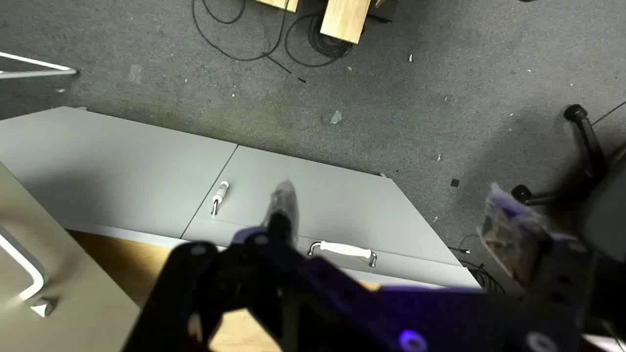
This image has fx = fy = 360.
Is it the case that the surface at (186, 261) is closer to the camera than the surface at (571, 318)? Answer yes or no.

no

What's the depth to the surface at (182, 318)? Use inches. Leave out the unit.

2.8

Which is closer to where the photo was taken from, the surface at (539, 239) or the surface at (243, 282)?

surface at (243, 282)

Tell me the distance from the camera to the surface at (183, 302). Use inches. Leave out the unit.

3.0

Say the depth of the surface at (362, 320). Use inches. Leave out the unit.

2.9

